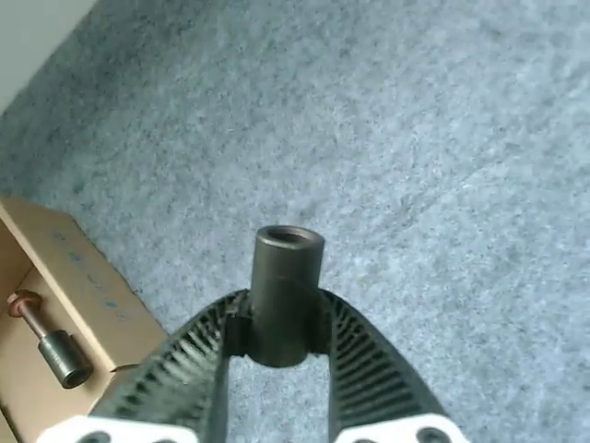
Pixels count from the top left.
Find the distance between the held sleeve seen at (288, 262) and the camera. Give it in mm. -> The depth is 102 millimeters.
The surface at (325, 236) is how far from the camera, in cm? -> That's 21.3 centimeters.
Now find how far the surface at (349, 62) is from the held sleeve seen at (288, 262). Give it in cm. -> Roughly 16.1 centimeters in a straight line.
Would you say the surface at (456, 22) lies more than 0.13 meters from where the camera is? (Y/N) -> Y
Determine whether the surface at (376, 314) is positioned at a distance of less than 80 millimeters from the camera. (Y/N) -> N
